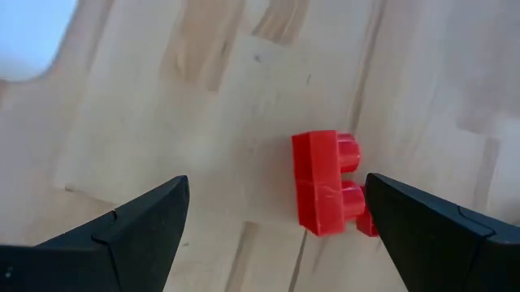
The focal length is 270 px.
Along the approach direction, how far is the red studded block located at (326, 182) past the fingertips?
=> Looks like 4.6 cm.
how far sideways is the red studded block located at (326, 182) from the tool tip
=> Maybe 3.0 cm to the right.
